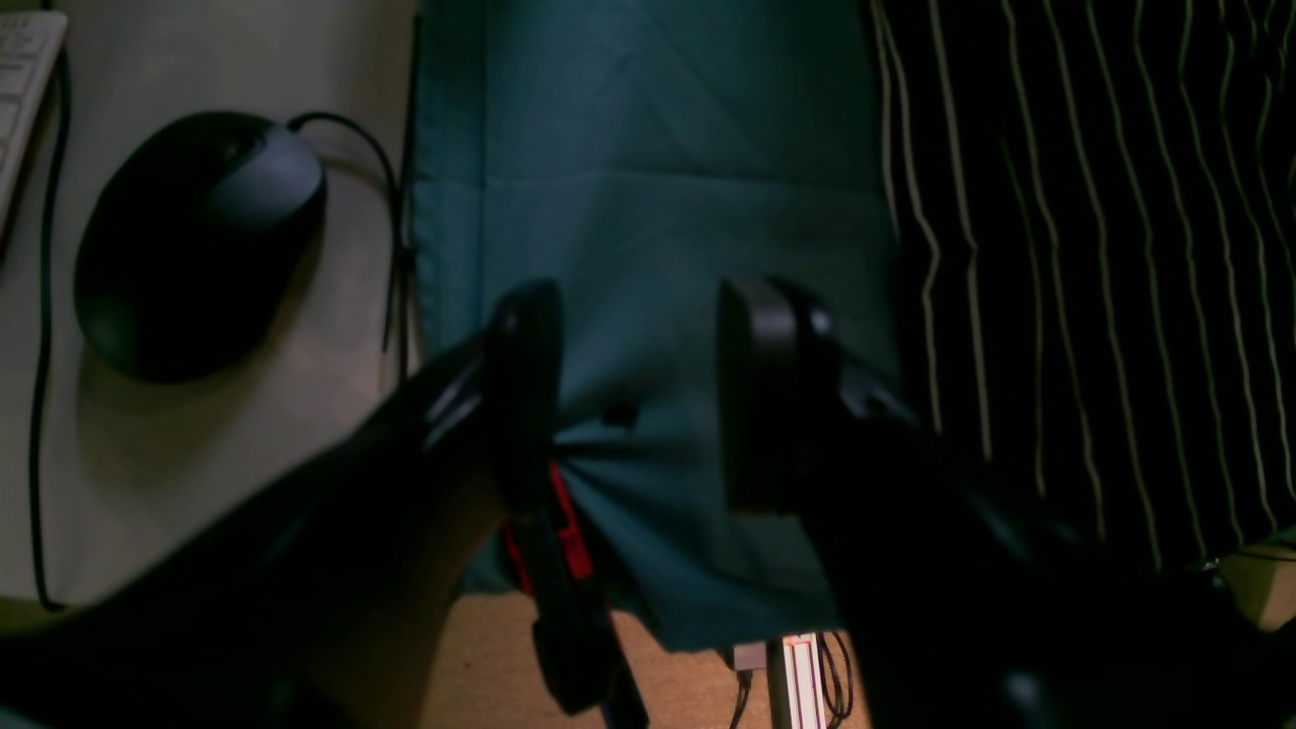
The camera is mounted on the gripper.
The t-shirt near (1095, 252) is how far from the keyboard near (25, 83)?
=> 48.0cm
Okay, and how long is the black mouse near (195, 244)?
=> 10.9cm
